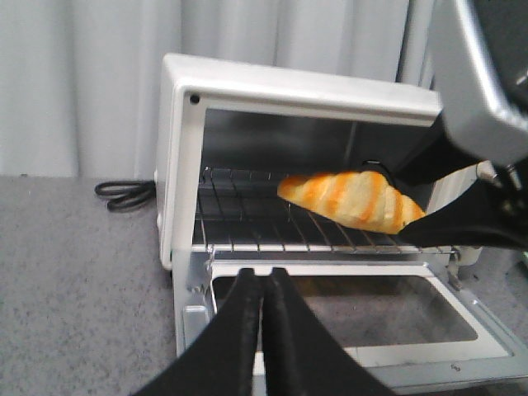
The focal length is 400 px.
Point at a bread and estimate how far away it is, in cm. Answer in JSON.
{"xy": [358, 200], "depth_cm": 39.7}
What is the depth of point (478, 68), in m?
0.117
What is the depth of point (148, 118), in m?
0.617
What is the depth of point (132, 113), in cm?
62.1
